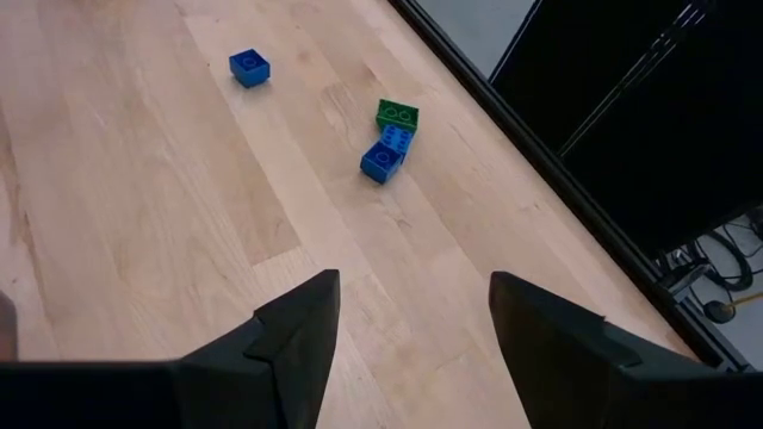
1. Give me the width of the blue brick, please. (in centimetres) A rough figure will do.
4cm
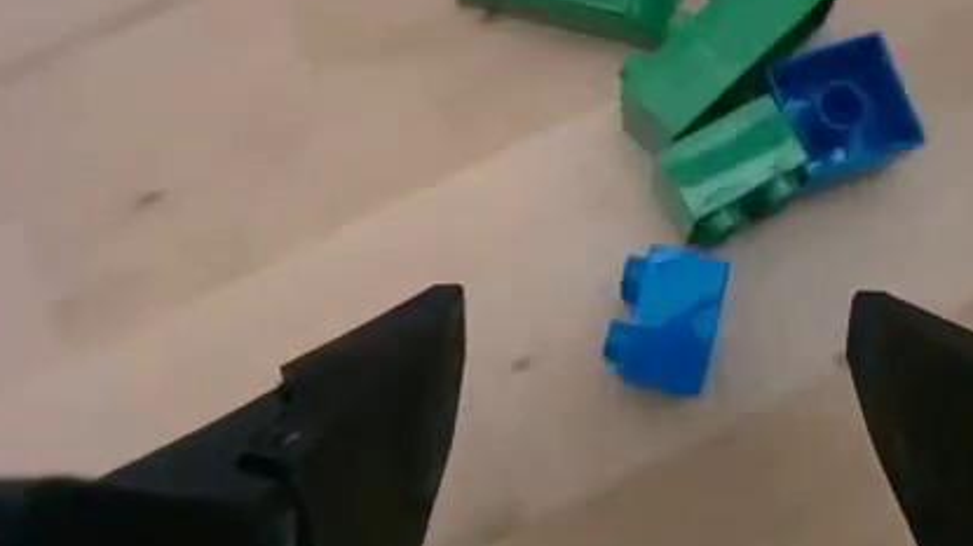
2. Give me the width of the small blue studded plastic brick, please. (in centimetres) A rough figure will do.
2cm
